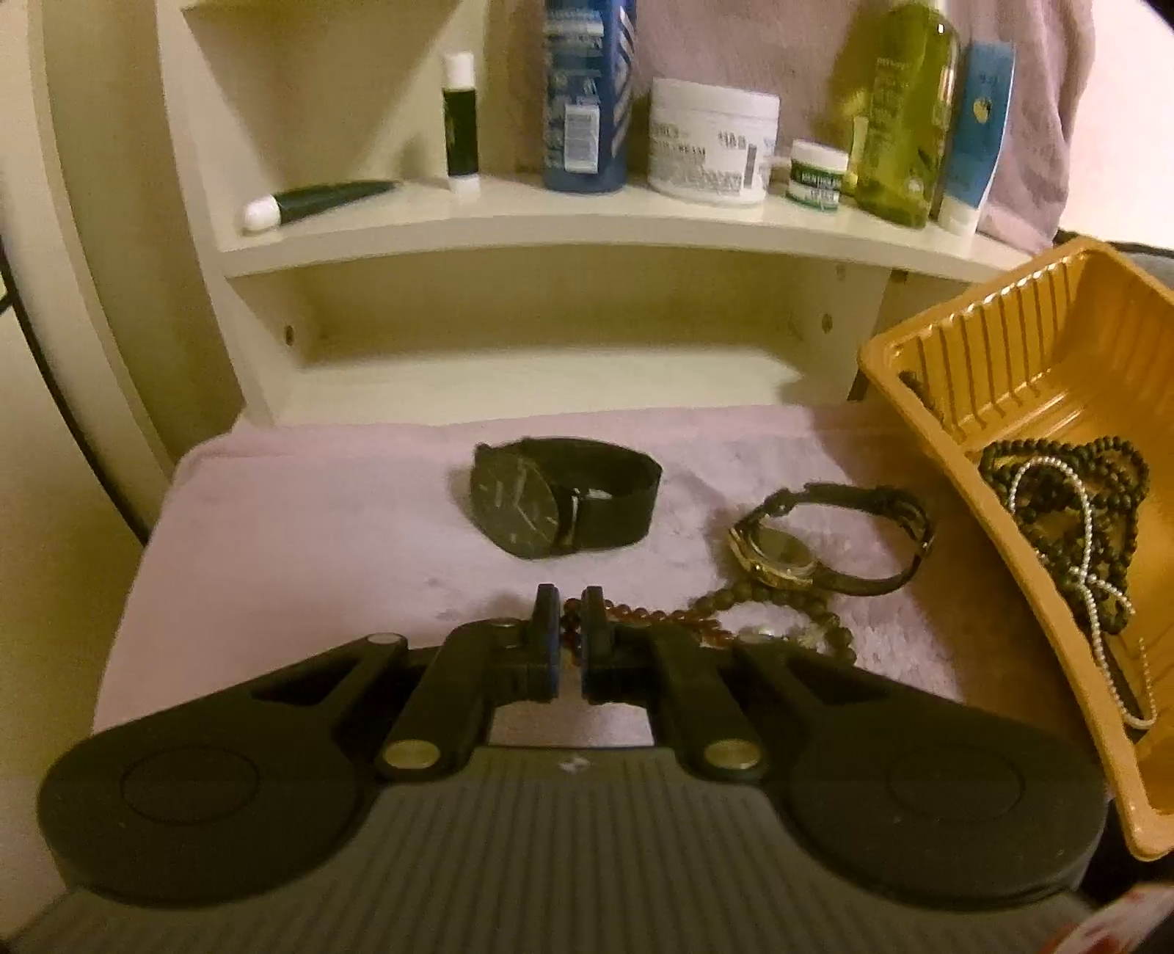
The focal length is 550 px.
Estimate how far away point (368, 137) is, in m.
0.24
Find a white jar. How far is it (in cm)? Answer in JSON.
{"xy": [712, 140], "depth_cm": 20.5}
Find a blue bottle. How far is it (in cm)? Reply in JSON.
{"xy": [588, 96], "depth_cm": 19.6}
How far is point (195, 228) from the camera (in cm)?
18.1
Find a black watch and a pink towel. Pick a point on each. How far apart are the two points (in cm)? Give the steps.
Black watch: at (558, 500), depth ≈ 18.3 cm
Pink towel: at (309, 558), depth ≈ 19.1 cm
Gap across the image ≈ 9.9 cm
Depth gap = 19.1 - 18.3 = 0.8 cm
Total distance = √(gap across the image² + depth gap²) = √(9.9² + 0.8²) = 9.9 cm
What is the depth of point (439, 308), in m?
0.32
